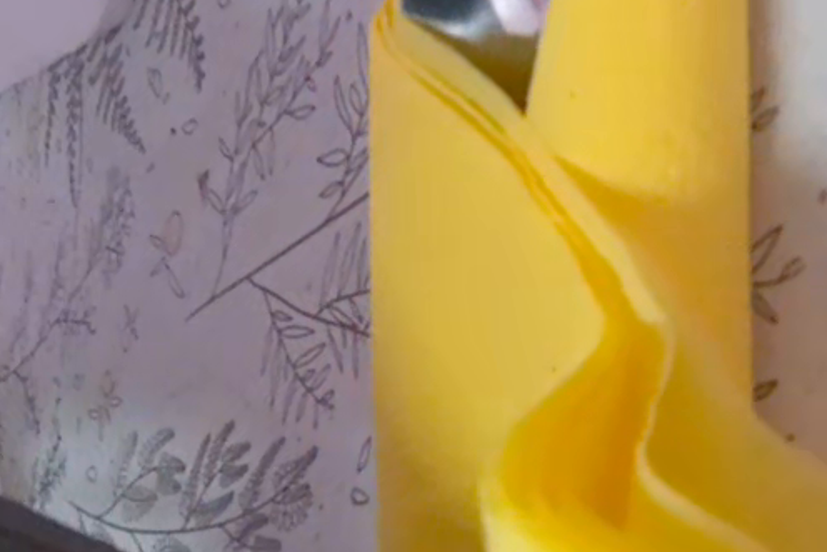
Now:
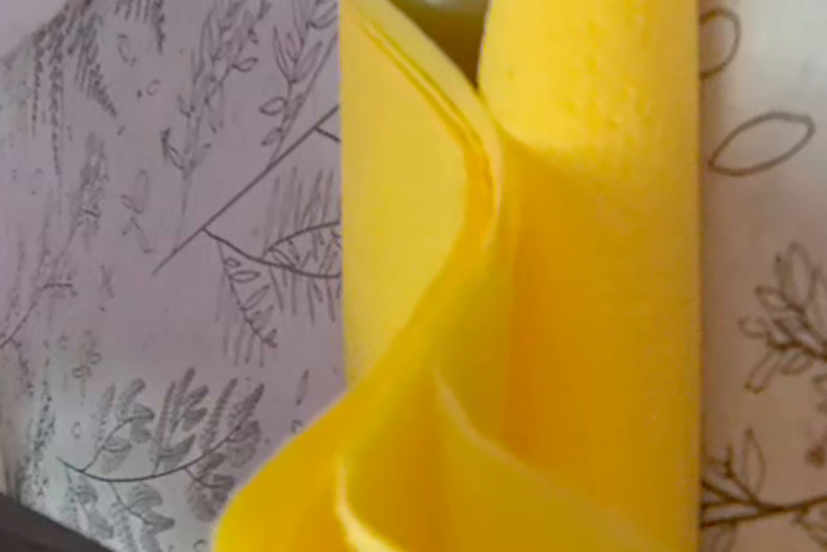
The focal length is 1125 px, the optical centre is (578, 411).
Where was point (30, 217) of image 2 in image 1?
[41, 248]
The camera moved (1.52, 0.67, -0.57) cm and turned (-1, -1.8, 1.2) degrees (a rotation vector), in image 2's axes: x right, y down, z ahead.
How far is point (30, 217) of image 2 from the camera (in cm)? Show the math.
In image 1: (41, 248)
Lens distortion: small, but non-square pixels can throw off triangulation
Depth ≈ 28.8 cm
